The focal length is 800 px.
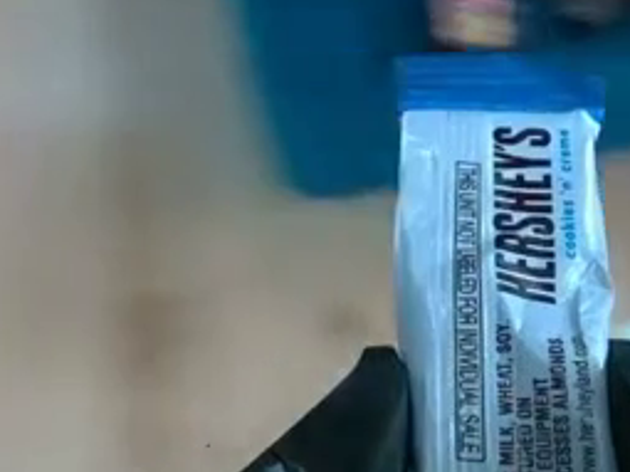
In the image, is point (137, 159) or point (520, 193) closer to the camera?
point (520, 193)

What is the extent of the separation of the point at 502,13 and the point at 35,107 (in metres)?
0.178

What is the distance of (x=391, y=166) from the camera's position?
28.4 cm

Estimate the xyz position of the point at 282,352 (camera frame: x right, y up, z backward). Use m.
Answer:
(-0.010, -0.039, -0.276)

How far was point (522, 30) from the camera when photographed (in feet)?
1.110

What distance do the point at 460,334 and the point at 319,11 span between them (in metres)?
0.266

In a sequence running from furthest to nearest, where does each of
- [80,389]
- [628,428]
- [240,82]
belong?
[240,82] > [80,389] > [628,428]

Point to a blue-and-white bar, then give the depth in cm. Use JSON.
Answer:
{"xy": [500, 371], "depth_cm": 9.3}

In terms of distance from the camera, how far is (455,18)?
31.2cm

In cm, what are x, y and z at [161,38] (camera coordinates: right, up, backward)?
(-5.8, 7.7, -32.9)

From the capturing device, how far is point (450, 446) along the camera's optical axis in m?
0.089

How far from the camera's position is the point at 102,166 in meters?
0.303

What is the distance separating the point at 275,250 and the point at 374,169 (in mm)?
46

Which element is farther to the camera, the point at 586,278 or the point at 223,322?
the point at 223,322

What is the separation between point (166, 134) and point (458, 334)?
23.1cm

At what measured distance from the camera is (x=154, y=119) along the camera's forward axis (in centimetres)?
31.3

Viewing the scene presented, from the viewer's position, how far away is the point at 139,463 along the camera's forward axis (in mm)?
259

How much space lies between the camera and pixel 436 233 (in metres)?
0.103
